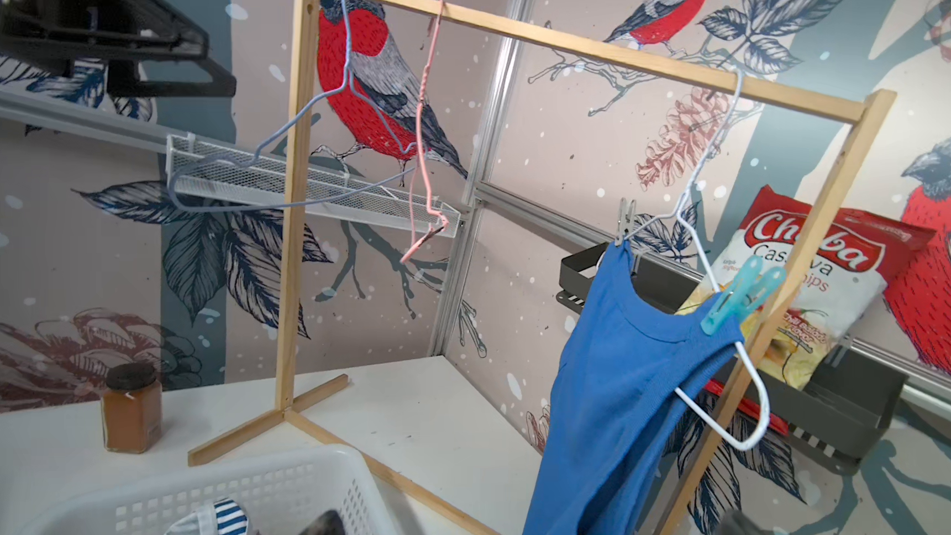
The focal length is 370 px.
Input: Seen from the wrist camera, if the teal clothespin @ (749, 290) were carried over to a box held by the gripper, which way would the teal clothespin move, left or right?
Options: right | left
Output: left
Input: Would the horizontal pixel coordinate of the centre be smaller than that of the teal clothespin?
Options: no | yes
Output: yes
